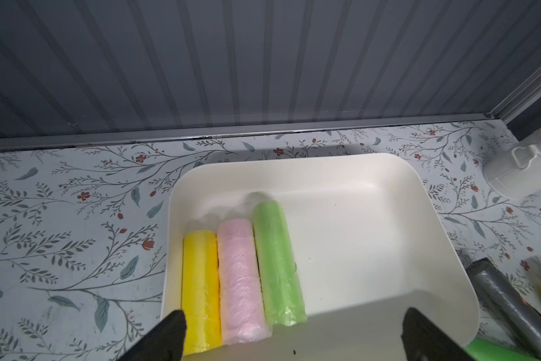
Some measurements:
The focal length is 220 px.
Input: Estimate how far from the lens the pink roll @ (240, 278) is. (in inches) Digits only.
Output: 10.4
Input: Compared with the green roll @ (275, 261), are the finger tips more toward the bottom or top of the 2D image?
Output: bottom
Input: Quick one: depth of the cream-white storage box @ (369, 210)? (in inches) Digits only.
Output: 15.3
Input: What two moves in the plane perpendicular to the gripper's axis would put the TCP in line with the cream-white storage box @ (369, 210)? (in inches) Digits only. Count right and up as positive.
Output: 5.4, -4.3
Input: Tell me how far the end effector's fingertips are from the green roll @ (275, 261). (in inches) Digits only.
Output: 7.3
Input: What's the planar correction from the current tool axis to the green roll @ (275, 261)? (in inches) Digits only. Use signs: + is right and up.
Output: -0.8, -4.2
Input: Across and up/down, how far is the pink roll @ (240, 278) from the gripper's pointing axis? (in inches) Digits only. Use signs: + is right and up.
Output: -2.4, -4.5
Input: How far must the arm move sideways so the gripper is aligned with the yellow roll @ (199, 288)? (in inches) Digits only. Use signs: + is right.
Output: -4.3
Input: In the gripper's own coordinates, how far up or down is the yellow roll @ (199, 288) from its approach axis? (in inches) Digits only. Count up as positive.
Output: -4.6
